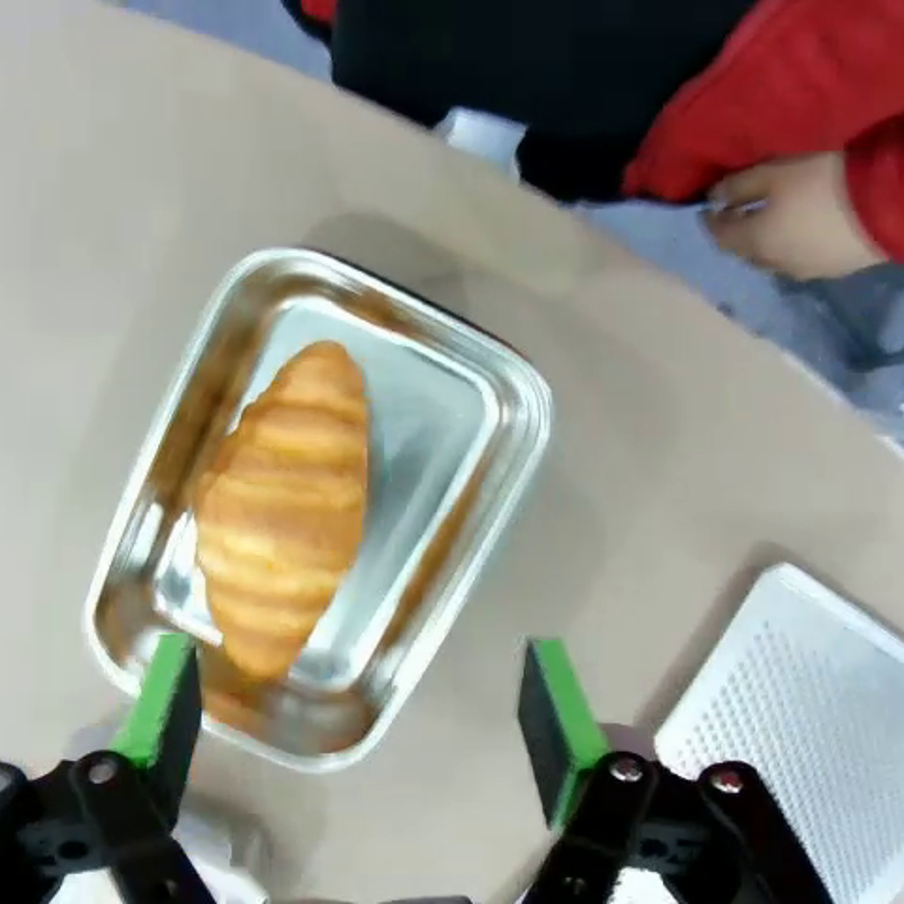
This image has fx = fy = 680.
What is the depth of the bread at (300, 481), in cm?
27.6
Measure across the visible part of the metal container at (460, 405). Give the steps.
Real size ≈ 12.8 cm
Opposite edges: (149, 434), (469, 590)
Size in the image = sqrt((469 - 149)^2 + (590 - 434)^2) = 356 px
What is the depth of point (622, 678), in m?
0.304
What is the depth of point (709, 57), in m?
0.215
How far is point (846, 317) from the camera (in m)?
1.004
